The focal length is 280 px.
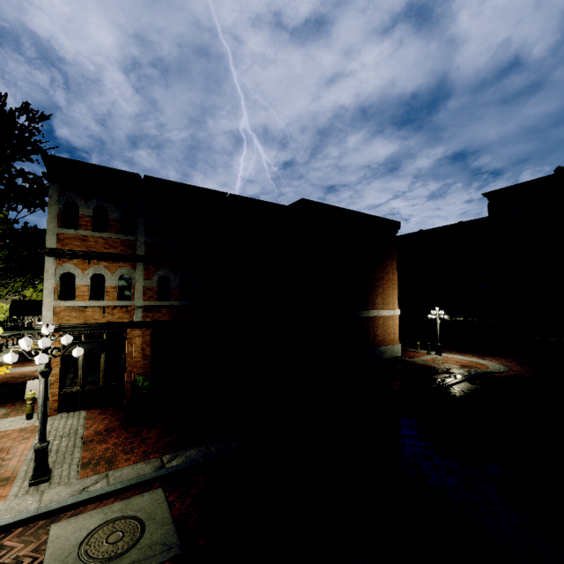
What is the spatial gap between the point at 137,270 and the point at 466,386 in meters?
16.9

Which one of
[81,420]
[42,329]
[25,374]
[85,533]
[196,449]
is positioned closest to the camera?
[85,533]

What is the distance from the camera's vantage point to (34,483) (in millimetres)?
6547

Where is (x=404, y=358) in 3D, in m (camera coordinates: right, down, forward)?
(8.99, 5.58, 20.62)

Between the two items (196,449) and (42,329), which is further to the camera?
(196,449)

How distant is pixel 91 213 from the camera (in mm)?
11406

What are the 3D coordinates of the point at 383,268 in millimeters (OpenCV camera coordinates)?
(7692, -1032, 21312)

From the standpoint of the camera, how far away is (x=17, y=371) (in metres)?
17.0

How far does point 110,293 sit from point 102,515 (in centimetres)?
801

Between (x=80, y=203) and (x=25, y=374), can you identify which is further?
(x=25, y=374)

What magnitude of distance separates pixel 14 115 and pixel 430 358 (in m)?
30.4

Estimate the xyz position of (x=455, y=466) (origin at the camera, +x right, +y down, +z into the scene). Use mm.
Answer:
(4625, 4931, 7531)

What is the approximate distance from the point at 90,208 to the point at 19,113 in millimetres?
12685

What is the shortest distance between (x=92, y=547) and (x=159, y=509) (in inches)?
48.4

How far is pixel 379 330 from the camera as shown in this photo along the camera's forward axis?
20.7 meters

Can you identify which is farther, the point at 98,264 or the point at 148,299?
the point at 148,299

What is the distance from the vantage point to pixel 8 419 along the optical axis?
33.3 ft

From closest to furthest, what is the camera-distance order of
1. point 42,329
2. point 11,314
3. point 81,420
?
point 42,329, point 81,420, point 11,314

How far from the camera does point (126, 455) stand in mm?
7887

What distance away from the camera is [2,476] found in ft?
22.8

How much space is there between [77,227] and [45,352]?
661 centimetres

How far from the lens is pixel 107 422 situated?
998cm

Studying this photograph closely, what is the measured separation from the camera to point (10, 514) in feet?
18.7
